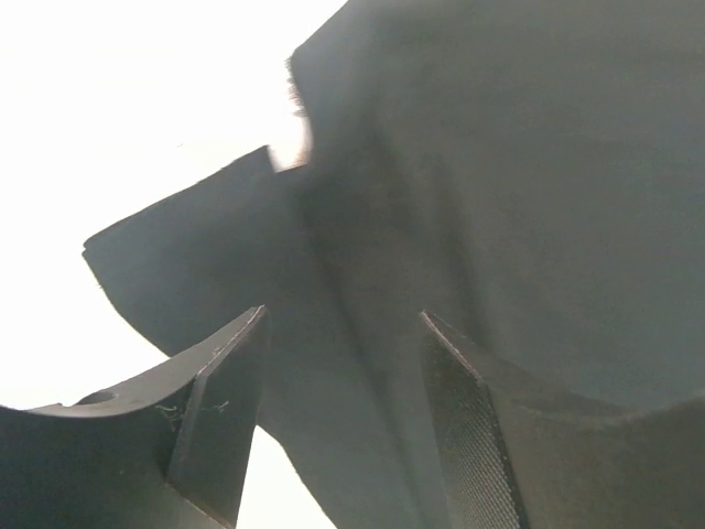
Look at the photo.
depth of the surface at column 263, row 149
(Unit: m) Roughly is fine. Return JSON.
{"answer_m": 0.21}
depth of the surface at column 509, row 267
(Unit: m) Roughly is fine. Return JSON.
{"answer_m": 0.23}
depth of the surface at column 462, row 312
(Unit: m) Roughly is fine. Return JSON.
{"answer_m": 0.23}
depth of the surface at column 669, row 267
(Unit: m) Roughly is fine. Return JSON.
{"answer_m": 0.23}
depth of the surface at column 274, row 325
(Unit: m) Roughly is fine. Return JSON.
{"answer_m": 0.23}
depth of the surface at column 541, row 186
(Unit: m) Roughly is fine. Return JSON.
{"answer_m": 0.22}
